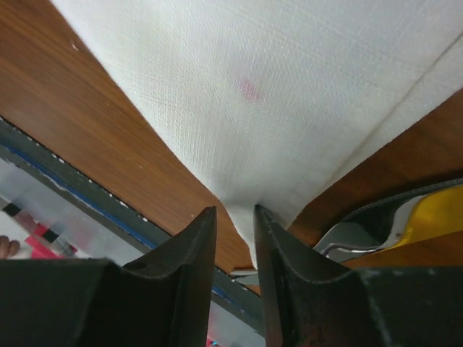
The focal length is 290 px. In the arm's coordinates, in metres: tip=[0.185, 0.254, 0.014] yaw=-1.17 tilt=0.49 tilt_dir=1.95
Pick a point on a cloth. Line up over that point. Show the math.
Cloth: at (270, 95)
Where the gripper would land: (237, 208)
Gap right in the image ≈ 0.012 m
Gap up in the image ≈ 0.073 m
Image right, in the arm's axes = (cos(yaw), sin(yaw)) = (cos(-1.17), sin(-1.17)) = (0.390, -0.921)
Image up, in the arm's axes = (-sin(yaw), cos(yaw)) = (0.921, 0.390)
Move = gap right × image right + gap up × image up = 0.012 × (0.390, -0.921) + 0.073 × (0.921, 0.390) = (0.072, 0.017) m
Target = tip + move = (0.185, 0.254) + (0.072, 0.017) = (0.257, 0.271) m
Length of the move = √(0.072² + 0.017²) = 0.074 m
Lined up before moving (within 0.02 m)? 0.074 ≥ 0.02, so no
